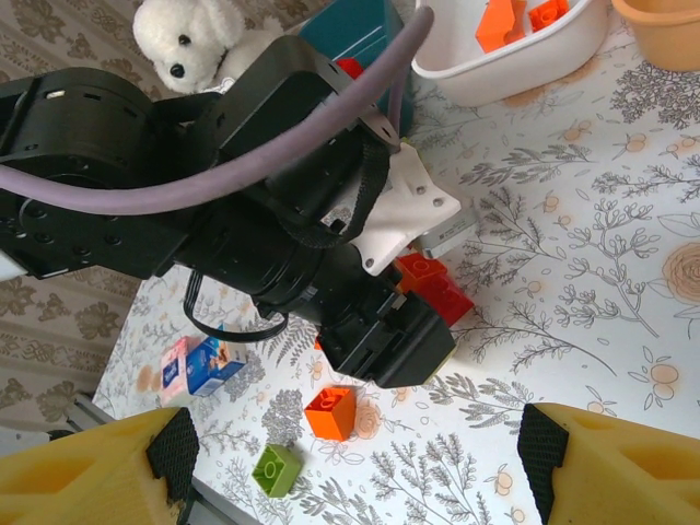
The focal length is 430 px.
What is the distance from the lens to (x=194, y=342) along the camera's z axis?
21.41 inches

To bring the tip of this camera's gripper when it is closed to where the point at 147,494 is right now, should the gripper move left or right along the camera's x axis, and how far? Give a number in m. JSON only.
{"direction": "left", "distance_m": 0.037}

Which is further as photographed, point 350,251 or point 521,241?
point 521,241

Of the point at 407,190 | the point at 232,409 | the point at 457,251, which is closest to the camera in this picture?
the point at 407,190

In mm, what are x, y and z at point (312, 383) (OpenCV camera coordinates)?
(-39, 116, 407)

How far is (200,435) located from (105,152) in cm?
41.3

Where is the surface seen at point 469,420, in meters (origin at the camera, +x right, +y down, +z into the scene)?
(0.083, 0.112, 0.302)

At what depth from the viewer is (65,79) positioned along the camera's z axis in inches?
6.85

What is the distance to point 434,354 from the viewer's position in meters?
0.275

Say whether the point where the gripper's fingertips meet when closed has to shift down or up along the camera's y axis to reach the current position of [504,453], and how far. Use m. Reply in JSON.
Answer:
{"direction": "down", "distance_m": 0.090}

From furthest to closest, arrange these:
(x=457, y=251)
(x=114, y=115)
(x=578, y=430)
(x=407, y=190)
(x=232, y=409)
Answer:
1. (x=232, y=409)
2. (x=457, y=251)
3. (x=407, y=190)
4. (x=114, y=115)
5. (x=578, y=430)

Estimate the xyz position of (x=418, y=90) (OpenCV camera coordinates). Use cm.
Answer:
(7.3, -19.1, 47.4)

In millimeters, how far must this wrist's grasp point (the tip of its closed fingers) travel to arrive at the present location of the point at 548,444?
38

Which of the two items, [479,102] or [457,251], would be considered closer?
[457,251]

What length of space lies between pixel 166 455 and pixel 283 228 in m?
0.150

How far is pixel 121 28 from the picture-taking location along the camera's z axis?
770 millimetres

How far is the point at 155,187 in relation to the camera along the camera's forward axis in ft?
0.453

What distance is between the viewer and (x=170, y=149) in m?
0.200

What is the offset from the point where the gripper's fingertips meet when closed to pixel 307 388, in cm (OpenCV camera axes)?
(-4.4, 8.5, 31.4)

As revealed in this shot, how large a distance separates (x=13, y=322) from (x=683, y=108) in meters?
0.870

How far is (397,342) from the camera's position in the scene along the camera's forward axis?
0.860 ft

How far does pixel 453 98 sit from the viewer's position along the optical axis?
398 millimetres

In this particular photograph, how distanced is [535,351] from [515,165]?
15.8 centimetres

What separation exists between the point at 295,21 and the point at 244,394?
681mm

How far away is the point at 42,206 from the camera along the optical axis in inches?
5.94

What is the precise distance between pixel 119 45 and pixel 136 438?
0.900 meters

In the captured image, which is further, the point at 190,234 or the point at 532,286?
the point at 532,286
